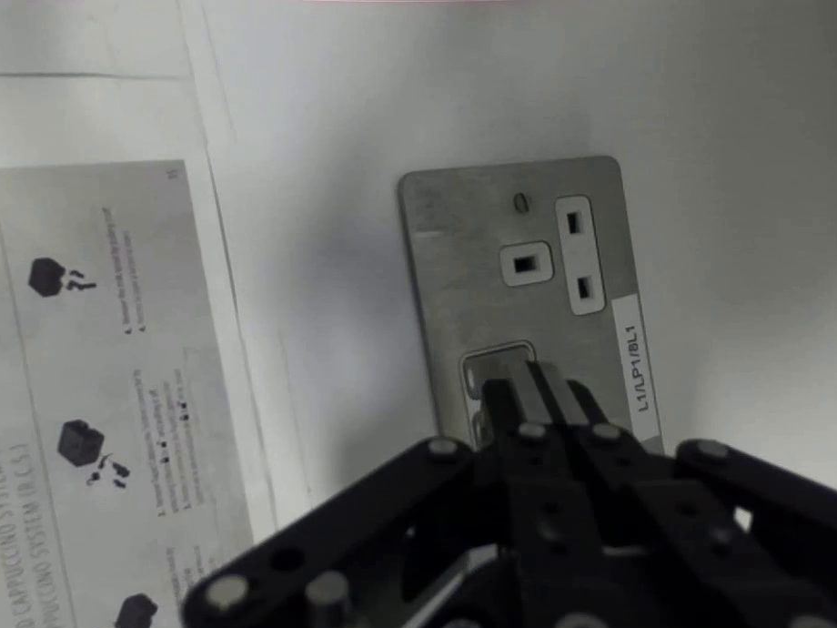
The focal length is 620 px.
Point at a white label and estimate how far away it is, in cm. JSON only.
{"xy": [627, 308], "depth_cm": 22.0}
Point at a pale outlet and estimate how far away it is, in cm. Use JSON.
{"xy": [575, 210], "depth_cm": 21.2}
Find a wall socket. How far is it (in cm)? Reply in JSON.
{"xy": [518, 226], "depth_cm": 20.2}
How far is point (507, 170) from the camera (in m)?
0.20
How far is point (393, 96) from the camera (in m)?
0.19
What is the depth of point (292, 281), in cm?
17.3
